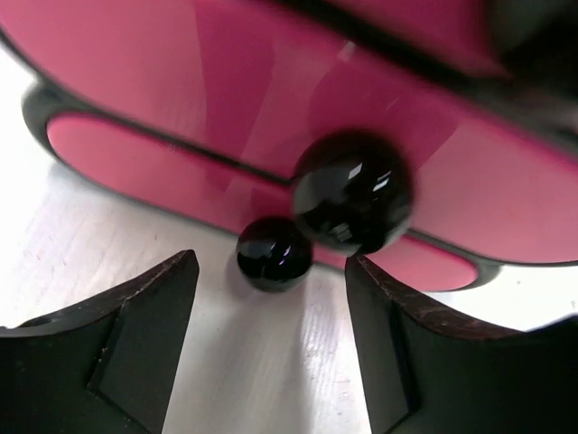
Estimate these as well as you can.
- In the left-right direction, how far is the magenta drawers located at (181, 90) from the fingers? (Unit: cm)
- left by 2.0 cm
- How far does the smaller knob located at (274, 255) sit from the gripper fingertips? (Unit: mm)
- 21 mm
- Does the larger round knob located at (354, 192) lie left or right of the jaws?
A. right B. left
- A
